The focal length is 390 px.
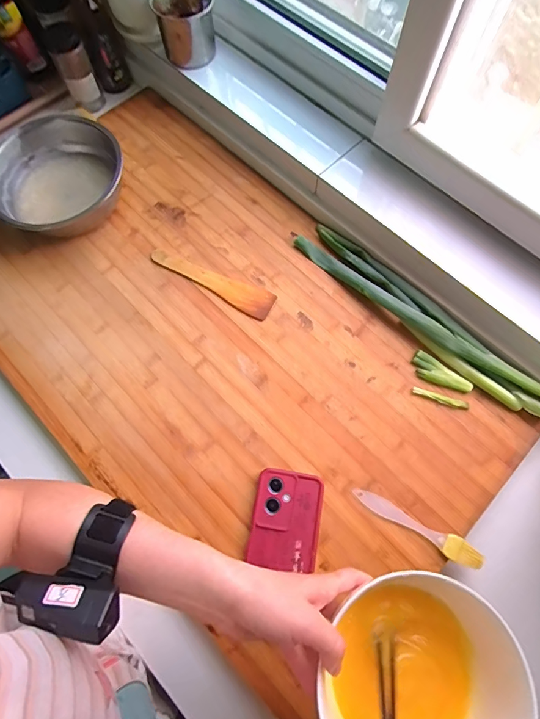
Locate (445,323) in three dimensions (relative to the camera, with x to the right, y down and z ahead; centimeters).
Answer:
(24.2, -5.0, 54.6)

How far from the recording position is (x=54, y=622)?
0.894 ft

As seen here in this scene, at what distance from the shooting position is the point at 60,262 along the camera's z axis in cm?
59.6

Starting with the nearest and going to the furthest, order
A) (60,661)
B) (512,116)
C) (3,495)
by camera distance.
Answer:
(60,661), (3,495), (512,116)

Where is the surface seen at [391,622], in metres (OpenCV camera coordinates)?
(0.102, 0.222, 0.333)

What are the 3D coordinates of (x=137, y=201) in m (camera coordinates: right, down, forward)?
(-0.203, -0.243, 0.606)

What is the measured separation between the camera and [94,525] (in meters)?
0.307

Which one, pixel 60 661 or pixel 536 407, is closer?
pixel 60 661

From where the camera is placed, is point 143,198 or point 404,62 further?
point 143,198

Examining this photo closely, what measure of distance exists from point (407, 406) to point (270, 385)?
0.595ft

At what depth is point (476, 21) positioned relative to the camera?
44.0 centimetres

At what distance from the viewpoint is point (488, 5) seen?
0.433 meters

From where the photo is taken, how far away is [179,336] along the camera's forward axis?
0.550 m

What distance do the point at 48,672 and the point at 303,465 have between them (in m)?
0.315

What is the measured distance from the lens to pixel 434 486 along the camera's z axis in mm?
482

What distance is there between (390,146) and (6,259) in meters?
0.597

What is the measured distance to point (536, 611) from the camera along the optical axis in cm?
45.4

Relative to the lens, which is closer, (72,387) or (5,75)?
(72,387)

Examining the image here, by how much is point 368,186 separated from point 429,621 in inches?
23.55

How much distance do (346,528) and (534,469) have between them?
0.873 feet

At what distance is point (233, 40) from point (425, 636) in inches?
33.18

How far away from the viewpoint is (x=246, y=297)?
0.566 meters

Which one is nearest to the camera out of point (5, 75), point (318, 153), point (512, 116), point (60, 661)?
point (60, 661)
